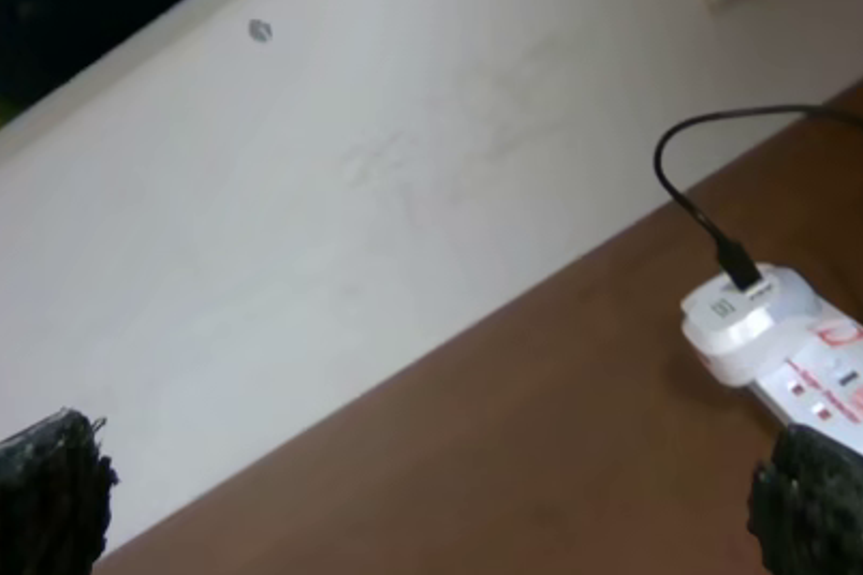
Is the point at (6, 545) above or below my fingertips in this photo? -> In the photo, the point at (6, 545) is below the fingertips.
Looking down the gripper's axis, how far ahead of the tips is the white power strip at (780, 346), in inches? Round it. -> The gripper's remaining advance to be level with the white power strip at (780, 346) is 9 inches.
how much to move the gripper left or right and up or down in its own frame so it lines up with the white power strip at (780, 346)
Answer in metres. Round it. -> To line the gripper up with the white power strip at (780, 346) in its own frame, it should move 0.18 metres to the right and 0.16 metres down.
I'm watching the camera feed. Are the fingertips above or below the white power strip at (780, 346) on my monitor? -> In the photo, the fingertips are below the white power strip at (780, 346).
